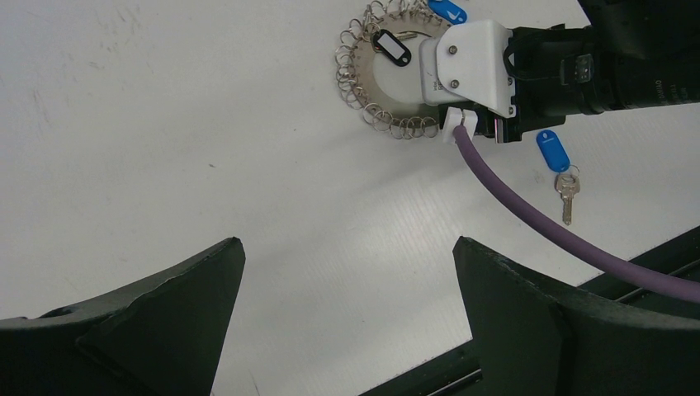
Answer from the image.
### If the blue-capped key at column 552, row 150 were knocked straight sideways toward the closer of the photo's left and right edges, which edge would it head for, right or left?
right

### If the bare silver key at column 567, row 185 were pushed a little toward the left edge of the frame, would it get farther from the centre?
no

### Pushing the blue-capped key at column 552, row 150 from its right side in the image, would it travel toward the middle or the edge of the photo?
the middle

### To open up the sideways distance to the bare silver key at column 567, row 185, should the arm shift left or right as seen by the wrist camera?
left

